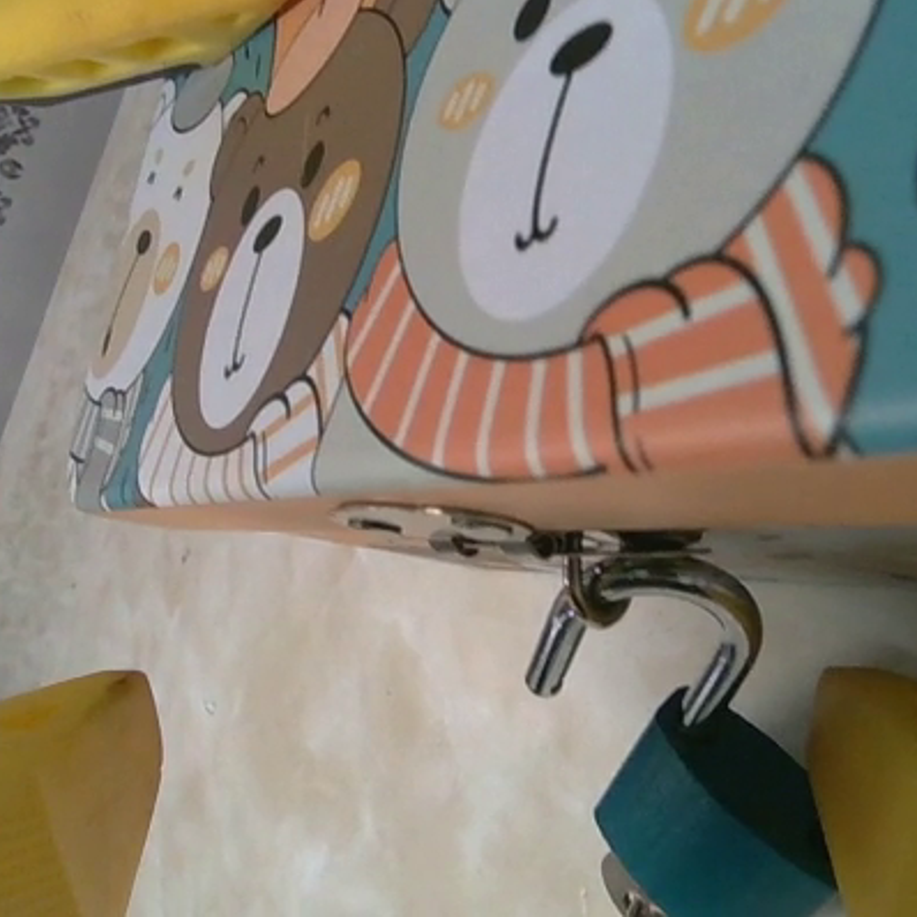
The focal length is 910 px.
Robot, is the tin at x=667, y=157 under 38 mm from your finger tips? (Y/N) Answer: N.
